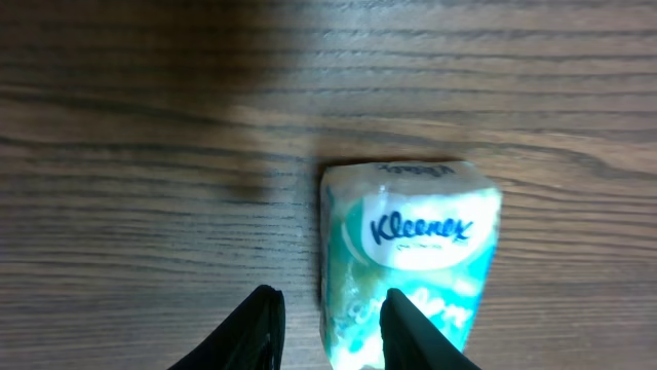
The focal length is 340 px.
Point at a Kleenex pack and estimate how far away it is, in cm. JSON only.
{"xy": [412, 211], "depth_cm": 9.1}
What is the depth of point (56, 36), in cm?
8.0
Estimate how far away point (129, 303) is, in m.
0.124
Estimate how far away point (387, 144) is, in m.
0.109
